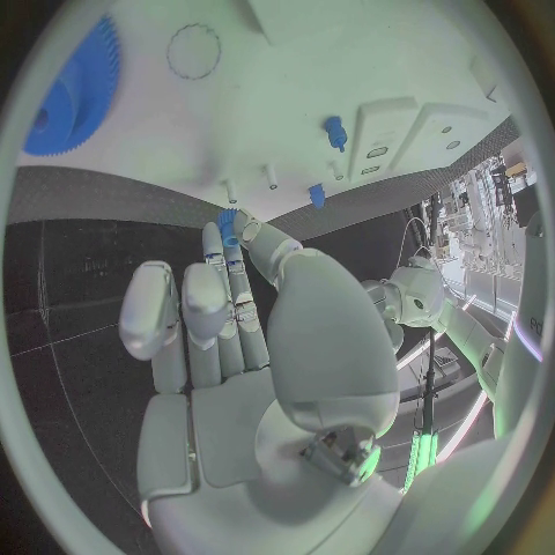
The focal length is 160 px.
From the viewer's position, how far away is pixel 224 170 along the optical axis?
0.123 metres

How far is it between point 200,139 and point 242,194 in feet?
0.307

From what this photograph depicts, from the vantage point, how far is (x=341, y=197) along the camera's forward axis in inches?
10.24

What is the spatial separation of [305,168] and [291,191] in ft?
0.160

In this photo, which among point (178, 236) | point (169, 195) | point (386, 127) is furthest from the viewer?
point (178, 236)

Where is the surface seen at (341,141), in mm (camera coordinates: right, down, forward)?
(52, -81, 93)

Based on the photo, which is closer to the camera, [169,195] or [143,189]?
[143,189]

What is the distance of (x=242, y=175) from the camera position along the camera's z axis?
0.138 meters

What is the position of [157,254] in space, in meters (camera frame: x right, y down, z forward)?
(-0.501, -0.077, 0.569)

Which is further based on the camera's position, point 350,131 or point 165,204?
point 165,204

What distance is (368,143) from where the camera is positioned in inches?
4.25

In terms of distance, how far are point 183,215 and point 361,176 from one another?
0.782 ft

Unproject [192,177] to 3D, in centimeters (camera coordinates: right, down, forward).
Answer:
(-7.0, -7.0, 11.6)

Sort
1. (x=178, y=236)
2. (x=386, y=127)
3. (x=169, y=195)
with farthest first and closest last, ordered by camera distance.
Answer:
(x=178, y=236), (x=169, y=195), (x=386, y=127)

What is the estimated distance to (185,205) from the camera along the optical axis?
0.156m

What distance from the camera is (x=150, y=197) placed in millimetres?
114

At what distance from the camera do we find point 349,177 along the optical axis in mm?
179

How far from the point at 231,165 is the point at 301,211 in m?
0.196

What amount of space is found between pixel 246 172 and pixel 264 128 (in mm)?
50

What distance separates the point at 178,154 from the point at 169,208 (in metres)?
0.082

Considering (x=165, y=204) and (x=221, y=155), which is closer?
(x=221, y=155)

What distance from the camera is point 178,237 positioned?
668mm

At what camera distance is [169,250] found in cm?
62.2
